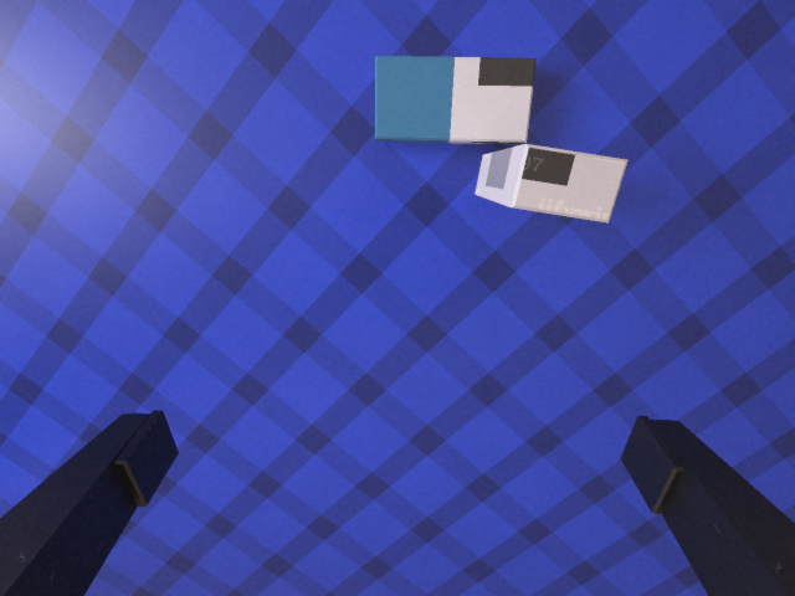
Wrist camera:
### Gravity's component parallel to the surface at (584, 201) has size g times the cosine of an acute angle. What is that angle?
About 90 deg

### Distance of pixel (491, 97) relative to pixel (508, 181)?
About 2 in

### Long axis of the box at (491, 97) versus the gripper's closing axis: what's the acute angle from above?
About 1 deg

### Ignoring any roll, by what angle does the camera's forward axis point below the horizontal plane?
About 72 deg

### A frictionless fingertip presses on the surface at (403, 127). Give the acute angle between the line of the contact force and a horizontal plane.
About 90 deg

